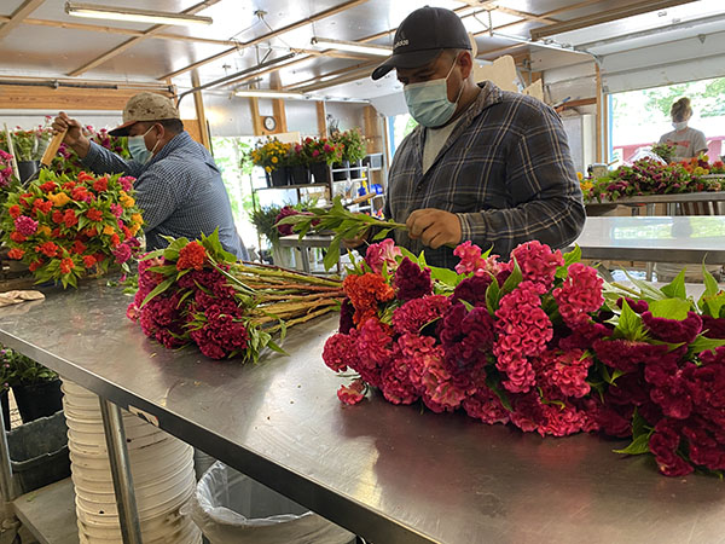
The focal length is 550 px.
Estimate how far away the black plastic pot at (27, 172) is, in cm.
268.8
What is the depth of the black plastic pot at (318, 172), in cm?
630.9
